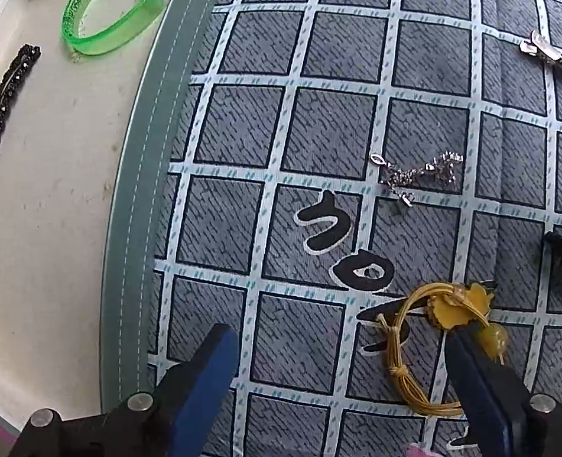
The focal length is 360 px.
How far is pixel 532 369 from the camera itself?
116 millimetres

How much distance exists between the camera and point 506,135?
5.09 inches

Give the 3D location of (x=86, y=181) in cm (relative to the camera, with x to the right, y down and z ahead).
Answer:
(-9.9, -2.3, 16.5)

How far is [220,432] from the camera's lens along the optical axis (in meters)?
0.143

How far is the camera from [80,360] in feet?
0.522

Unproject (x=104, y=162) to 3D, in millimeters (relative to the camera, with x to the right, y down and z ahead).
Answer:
(-88, -32, 163)

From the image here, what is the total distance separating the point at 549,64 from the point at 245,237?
0.538 feet

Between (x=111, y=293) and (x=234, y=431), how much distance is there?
0.256 feet

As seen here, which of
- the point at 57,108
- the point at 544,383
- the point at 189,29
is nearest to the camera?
the point at 544,383

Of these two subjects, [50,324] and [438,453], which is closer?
[438,453]

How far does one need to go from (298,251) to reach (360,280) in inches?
1.04

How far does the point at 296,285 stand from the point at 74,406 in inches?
5.66

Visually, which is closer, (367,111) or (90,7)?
(367,111)

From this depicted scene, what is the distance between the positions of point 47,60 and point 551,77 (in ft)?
0.953

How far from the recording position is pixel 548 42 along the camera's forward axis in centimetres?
12.7

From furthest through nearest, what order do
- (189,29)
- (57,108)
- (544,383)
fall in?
(57,108), (189,29), (544,383)

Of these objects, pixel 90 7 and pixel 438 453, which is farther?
pixel 90 7

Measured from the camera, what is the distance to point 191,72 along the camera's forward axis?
0.162m

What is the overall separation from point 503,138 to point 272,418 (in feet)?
0.507

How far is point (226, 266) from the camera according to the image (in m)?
0.149

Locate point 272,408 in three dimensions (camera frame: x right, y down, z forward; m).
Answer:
(-0.006, 0.075, 0.139)

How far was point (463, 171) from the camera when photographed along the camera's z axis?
5.18 inches

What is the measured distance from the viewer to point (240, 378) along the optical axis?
14.3cm
